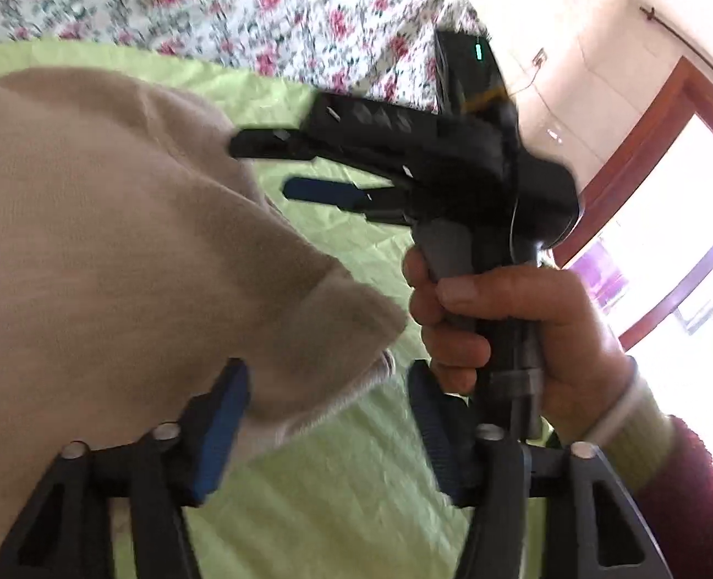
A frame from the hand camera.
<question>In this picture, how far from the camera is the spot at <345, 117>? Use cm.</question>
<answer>11.6</answer>
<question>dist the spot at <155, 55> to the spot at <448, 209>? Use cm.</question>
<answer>41.9</answer>
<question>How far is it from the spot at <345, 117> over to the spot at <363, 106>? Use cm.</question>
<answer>0.9</answer>
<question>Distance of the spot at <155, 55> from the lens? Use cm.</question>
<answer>29.6</answer>
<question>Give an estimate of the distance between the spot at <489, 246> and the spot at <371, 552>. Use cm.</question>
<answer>17.8</answer>
